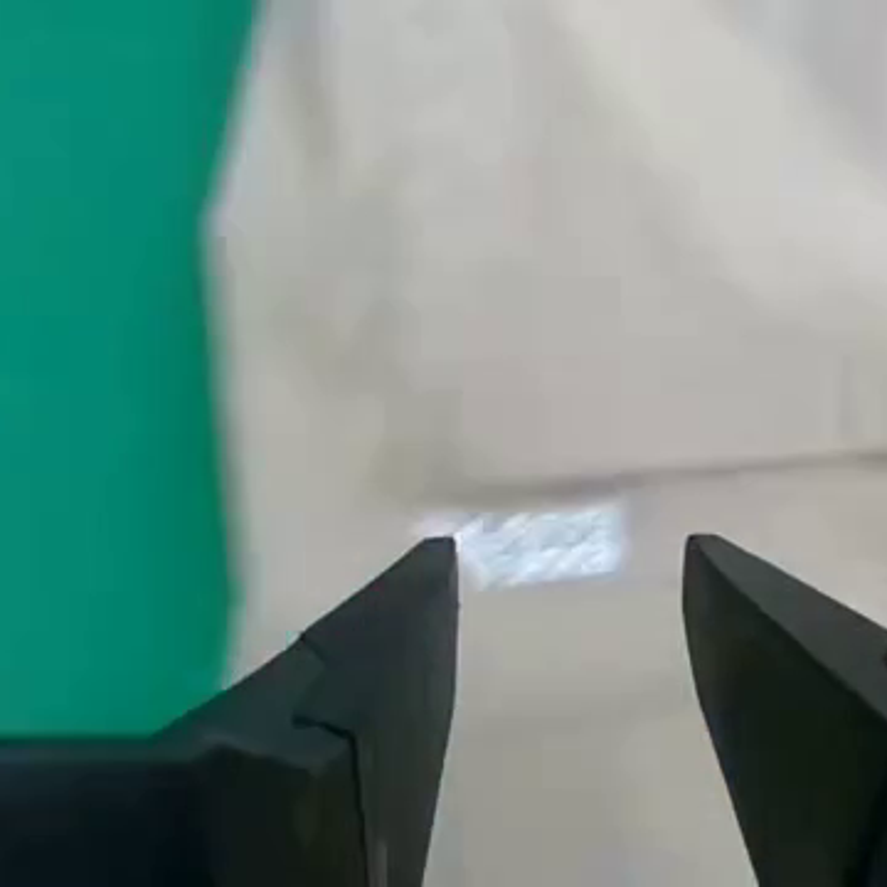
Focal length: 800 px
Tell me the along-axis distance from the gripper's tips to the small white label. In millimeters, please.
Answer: Approx. 166 mm
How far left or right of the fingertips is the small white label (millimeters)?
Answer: 2 mm to the left
